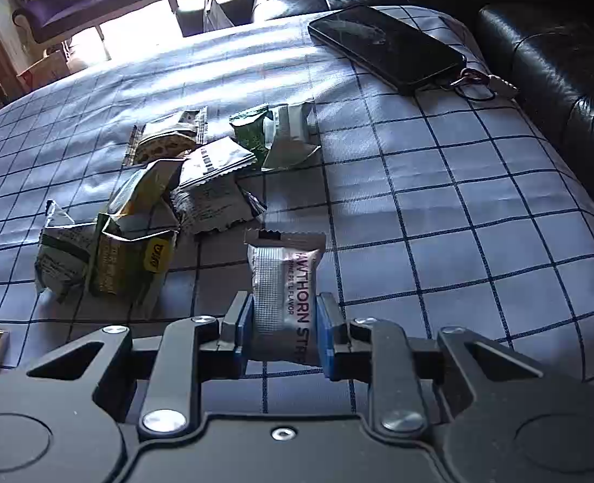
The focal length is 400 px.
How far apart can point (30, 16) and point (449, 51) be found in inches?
106.93

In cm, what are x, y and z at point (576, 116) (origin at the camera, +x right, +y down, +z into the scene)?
(57.2, -23.9, 65.1)

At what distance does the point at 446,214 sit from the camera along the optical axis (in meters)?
0.228

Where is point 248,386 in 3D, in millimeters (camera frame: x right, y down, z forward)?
(-23, 70, 187)

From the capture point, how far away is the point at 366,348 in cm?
9.4

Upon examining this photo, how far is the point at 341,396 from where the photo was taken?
178 mm

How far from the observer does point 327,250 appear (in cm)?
22.8

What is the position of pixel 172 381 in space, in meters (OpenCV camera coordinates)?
(-0.023, 0.026, 0.069)

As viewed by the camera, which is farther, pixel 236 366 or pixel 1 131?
pixel 1 131

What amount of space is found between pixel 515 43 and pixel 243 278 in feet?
3.270

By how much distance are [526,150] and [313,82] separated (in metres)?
0.186

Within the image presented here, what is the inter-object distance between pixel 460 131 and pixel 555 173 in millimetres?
76

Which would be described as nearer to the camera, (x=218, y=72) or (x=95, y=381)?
(x=95, y=381)

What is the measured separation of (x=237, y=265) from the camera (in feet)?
0.761

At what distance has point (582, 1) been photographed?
91.6cm

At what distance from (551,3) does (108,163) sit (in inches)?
51.55

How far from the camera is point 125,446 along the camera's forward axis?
51 millimetres

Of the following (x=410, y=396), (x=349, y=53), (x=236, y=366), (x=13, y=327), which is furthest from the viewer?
(x=349, y=53)

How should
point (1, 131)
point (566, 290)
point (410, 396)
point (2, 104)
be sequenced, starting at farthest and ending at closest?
1. point (2, 104)
2. point (1, 131)
3. point (566, 290)
4. point (410, 396)

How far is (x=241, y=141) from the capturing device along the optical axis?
28.0 centimetres

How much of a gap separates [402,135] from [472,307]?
13.7 centimetres

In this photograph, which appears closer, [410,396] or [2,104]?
[410,396]

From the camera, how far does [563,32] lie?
2.552 ft
